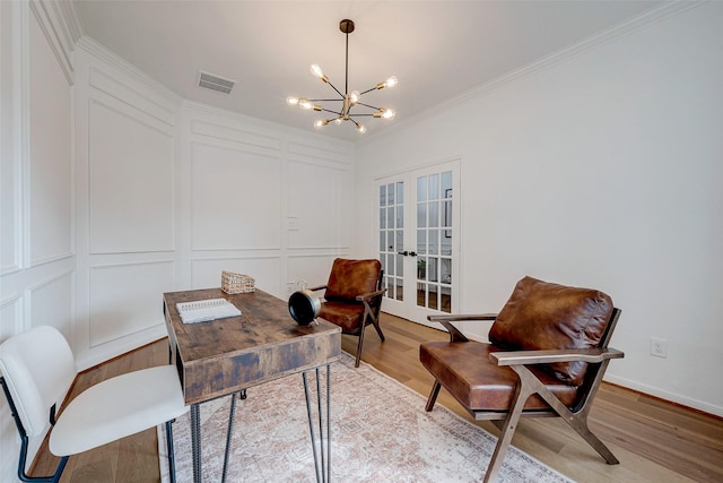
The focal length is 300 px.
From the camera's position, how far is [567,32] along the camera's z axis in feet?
7.72

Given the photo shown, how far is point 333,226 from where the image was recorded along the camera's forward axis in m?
4.94

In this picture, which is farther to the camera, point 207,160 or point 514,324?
point 207,160

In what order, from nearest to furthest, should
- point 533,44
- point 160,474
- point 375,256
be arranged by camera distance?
1. point 160,474
2. point 533,44
3. point 375,256

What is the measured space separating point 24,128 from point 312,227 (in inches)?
132

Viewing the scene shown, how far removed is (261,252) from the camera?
420 cm

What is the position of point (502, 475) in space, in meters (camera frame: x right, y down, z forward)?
(0.68, 1.13, 1.43)

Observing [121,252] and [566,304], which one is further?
[121,252]

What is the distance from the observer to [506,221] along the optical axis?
9.91 feet

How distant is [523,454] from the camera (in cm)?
157

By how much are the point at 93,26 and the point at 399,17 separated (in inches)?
94.7

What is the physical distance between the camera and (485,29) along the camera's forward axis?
7.65 feet

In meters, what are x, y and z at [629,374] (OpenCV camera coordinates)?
(2.06, 1.02, 2.27)

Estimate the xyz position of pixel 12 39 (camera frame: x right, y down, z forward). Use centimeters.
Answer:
(-164, -95, 140)

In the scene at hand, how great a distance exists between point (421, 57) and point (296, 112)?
1.86 m

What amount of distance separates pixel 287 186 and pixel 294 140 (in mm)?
699

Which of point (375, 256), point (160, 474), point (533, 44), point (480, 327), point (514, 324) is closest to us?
point (160, 474)

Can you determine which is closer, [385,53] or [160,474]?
[160,474]

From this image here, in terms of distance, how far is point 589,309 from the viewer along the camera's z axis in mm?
1526

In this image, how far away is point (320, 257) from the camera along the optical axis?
4812mm

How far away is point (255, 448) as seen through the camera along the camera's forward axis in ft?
5.25

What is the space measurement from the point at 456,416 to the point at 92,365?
299 centimetres

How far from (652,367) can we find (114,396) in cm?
330
